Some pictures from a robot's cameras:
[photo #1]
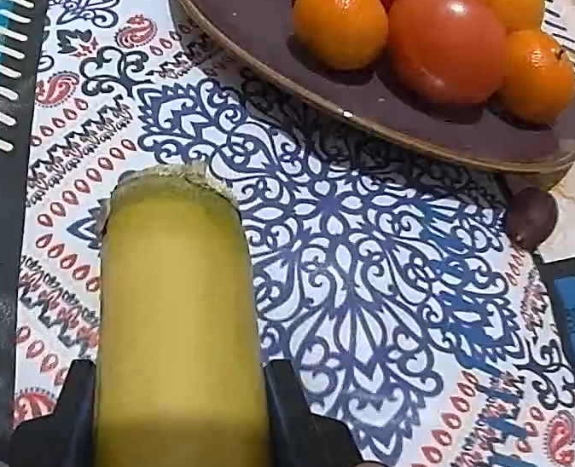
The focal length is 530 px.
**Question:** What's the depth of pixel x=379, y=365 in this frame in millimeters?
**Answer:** approximately 131 millimeters

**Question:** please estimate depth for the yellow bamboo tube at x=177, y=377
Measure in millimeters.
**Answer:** approximately 97 millimeters

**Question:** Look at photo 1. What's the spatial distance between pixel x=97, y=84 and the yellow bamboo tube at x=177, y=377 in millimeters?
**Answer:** approximately 114 millimeters

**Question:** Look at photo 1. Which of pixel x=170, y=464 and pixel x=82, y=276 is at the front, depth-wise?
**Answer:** pixel x=170, y=464

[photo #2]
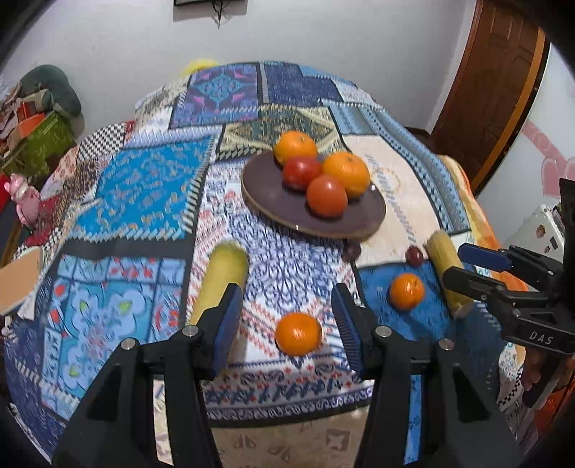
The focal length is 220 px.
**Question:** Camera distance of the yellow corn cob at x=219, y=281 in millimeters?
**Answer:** approximately 167 millimeters

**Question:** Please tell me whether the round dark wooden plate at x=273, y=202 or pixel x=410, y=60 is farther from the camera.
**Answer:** pixel x=410, y=60

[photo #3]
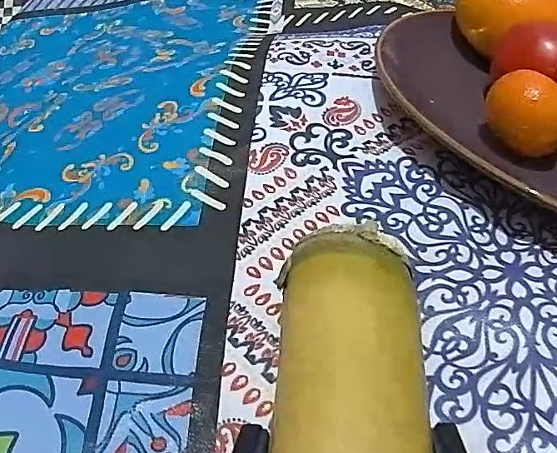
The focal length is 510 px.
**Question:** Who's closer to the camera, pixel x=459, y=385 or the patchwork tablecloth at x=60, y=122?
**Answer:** pixel x=459, y=385

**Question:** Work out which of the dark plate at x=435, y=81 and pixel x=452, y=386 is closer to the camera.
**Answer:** pixel x=452, y=386

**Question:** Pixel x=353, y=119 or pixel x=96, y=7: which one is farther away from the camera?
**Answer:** pixel x=96, y=7

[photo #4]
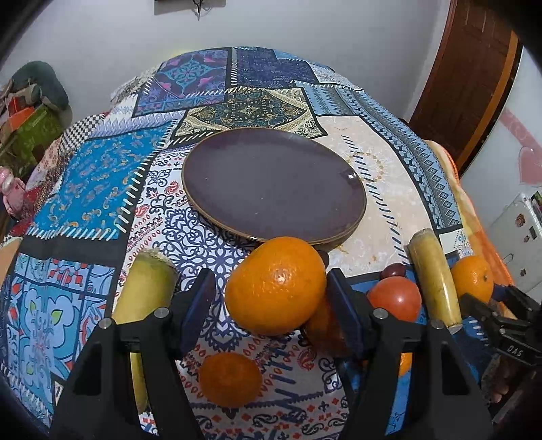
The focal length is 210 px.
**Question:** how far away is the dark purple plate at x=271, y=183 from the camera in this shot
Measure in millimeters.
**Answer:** approximately 219 millimeters

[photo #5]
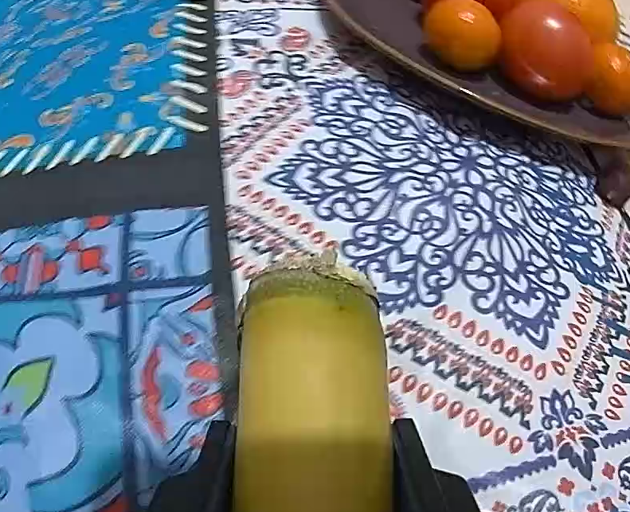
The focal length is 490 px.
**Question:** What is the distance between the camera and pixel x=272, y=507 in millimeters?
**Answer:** approximately 87 millimeters

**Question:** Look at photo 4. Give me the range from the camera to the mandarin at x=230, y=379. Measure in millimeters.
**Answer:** approximately 80 millimeters

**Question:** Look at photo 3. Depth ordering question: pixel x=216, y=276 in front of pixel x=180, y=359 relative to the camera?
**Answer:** no

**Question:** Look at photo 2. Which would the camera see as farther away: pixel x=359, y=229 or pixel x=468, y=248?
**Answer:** pixel x=359, y=229

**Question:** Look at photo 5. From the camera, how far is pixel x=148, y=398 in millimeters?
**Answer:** approximately 122 millimeters

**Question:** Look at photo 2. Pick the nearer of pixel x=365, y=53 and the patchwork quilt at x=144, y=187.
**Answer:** the patchwork quilt at x=144, y=187

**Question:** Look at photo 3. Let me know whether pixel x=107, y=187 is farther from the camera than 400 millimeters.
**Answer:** no

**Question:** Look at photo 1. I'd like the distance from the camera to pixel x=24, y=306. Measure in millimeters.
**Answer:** approximately 121 millimeters

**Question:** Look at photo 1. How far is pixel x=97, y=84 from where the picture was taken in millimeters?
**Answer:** approximately 166 millimeters

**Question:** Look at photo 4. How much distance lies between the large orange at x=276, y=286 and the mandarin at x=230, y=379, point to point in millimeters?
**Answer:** approximately 56 millimeters

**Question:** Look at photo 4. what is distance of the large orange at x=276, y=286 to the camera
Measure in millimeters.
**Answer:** approximately 93 millimeters

